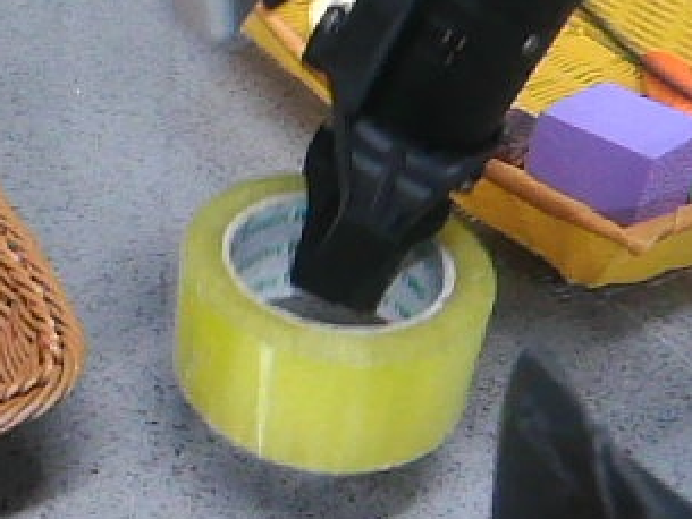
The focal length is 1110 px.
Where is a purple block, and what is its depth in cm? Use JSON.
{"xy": [622, 152], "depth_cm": 50.0}
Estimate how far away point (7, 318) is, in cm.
41.4
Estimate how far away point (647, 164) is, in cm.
49.4
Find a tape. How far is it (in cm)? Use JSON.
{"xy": [309, 393], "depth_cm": 35.3}
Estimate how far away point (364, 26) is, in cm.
35.7
